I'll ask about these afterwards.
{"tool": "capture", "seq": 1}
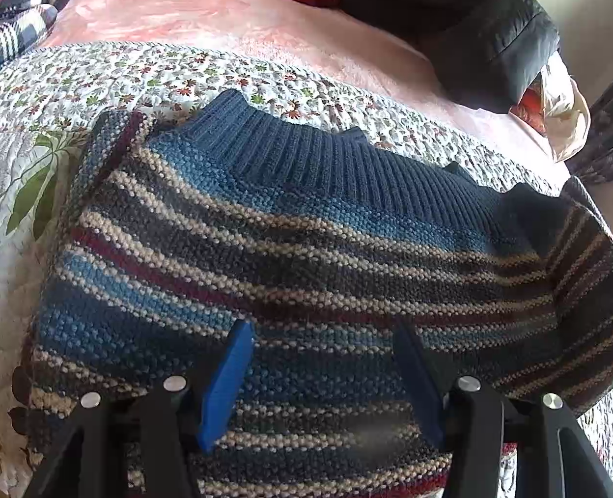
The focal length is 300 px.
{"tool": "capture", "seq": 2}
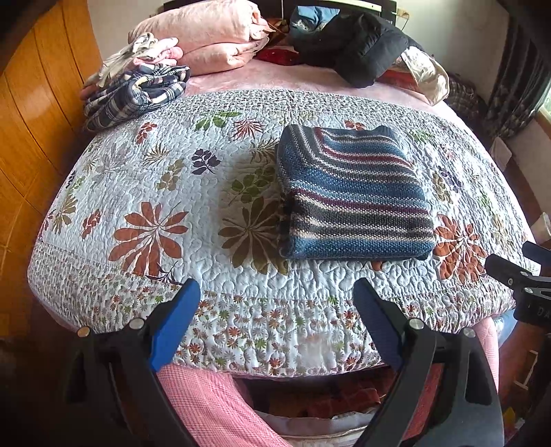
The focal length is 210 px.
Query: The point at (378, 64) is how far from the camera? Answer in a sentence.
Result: Measured from the camera, the point at (378, 64) is 20 in away.
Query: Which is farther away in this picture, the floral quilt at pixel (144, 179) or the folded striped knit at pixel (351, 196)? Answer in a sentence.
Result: Of the floral quilt at pixel (144, 179) and the folded striped knit at pixel (351, 196), the more distant from the viewpoint is the floral quilt.
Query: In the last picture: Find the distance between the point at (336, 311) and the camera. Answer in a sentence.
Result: The point at (336, 311) lies at roughly 10 in from the camera.
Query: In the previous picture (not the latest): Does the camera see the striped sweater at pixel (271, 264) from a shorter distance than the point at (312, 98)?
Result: yes
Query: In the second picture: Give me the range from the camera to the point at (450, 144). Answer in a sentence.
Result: In camera coordinates, the point at (450, 144) has a depth of 19 in.
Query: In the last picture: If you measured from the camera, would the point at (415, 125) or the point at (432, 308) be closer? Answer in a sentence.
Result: The nearer to the camera, of the point at (415, 125) and the point at (432, 308), is the point at (432, 308).
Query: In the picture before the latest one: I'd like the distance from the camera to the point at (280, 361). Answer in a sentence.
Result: The point at (280, 361) lies at roughly 5 in from the camera.
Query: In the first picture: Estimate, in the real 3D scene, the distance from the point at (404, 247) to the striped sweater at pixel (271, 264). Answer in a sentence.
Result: The distance separating the point at (404, 247) and the striped sweater at pixel (271, 264) is roughly 3 in.
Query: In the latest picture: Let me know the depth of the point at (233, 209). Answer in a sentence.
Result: Relative to the camera, the point at (233, 209) sits at a depth of 14 in.
